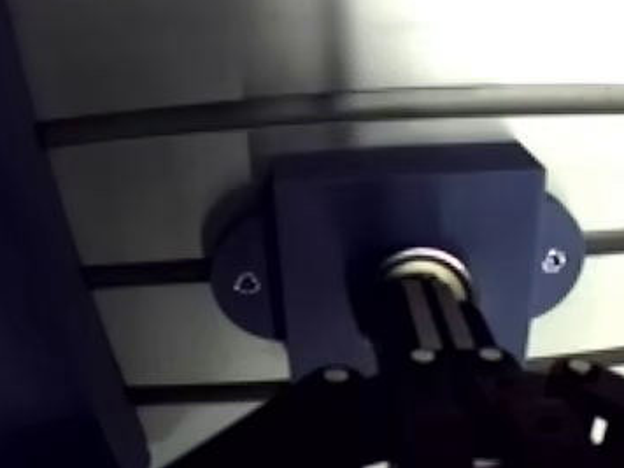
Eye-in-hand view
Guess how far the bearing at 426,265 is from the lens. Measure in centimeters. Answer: 18.0 cm.
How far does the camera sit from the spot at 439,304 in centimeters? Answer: 16.2 cm.
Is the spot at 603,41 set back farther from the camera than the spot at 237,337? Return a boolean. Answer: False
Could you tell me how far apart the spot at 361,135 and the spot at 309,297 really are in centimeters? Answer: 4.9 cm.
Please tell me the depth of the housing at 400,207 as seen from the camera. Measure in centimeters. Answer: 18.0 cm.
